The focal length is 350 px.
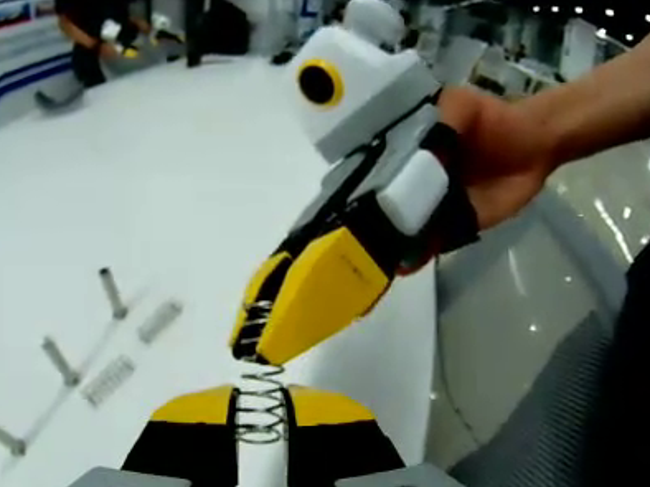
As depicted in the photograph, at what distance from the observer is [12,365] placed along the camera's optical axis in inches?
8.33

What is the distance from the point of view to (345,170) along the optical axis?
0.611ft

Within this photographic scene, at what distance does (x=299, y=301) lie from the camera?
109 millimetres

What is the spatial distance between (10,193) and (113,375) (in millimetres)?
452

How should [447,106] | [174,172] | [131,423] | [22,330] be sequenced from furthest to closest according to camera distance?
[174,172] → [22,330] → [131,423] → [447,106]

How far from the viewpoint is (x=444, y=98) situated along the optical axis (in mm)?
175

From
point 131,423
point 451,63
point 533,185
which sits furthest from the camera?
point 451,63

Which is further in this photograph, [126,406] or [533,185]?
[126,406]

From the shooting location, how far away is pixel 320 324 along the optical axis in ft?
0.370

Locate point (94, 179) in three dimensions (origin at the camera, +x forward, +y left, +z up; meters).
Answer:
(0.484, 0.379, 0.106)

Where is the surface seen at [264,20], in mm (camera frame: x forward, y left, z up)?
(2044, 349, 1535)

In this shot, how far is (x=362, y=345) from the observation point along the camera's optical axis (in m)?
0.311

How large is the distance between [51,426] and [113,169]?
46.3 cm

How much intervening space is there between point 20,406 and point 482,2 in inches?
282.63

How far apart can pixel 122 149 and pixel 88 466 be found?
58.9 cm

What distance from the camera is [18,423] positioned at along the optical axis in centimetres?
17.5

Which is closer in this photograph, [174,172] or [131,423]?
[131,423]

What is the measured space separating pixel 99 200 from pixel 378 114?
17.59 inches

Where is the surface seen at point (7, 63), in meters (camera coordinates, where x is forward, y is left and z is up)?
(1.269, 1.902, 1.125)

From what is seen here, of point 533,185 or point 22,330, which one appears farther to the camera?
point 22,330

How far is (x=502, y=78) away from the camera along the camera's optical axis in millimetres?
4702

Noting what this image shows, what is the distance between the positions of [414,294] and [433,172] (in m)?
0.256

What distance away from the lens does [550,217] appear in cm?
28.1
